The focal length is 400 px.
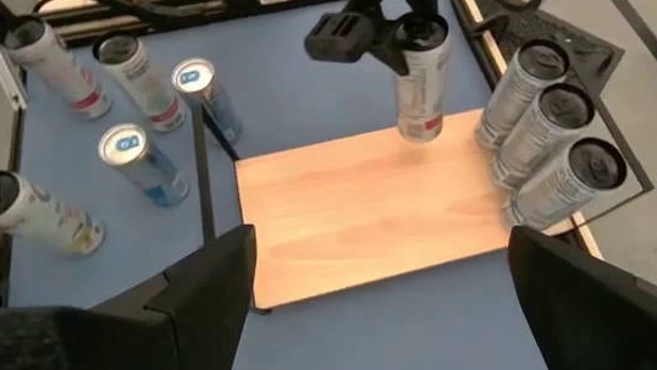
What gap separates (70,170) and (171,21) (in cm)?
29.3

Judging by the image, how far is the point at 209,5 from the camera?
27.42 inches

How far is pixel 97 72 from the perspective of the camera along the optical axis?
656 millimetres

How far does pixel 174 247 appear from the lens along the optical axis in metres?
0.537

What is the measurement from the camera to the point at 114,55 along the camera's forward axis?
0.477 metres

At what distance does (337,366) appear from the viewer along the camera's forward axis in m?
0.465

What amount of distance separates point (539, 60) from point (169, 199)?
0.482 metres

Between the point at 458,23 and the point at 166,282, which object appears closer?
the point at 166,282

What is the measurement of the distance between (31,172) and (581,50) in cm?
118.5

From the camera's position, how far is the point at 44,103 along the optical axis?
0.637m

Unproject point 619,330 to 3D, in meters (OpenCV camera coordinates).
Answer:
(0.051, 0.026, 0.067)

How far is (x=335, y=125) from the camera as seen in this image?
0.601 metres

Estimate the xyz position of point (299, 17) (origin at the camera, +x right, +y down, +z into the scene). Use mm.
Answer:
(-49, -294, 692)

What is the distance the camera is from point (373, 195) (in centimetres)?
51.3

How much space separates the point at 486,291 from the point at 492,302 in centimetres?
1.5

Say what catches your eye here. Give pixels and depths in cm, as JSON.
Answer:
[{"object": "can", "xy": [420, 77], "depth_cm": 39.1}]

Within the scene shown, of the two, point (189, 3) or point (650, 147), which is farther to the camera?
point (650, 147)

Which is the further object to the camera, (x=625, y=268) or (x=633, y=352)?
(x=625, y=268)
